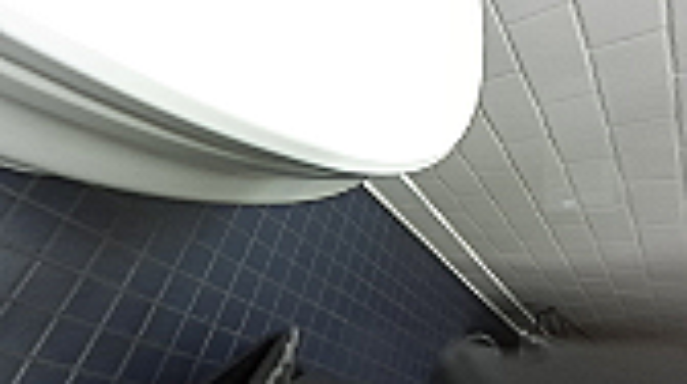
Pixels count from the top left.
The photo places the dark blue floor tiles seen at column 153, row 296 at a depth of 524 mm.
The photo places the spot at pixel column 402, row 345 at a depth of 959 mm.
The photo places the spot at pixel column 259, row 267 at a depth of 660 mm.
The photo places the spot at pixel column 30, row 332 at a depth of 424 mm.
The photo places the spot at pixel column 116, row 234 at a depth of 499 mm.
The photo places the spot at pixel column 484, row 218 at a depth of 889 mm.
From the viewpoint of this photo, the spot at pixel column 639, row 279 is 904 mm away.
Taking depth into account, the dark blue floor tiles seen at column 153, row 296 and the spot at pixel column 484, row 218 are 727 mm apart.
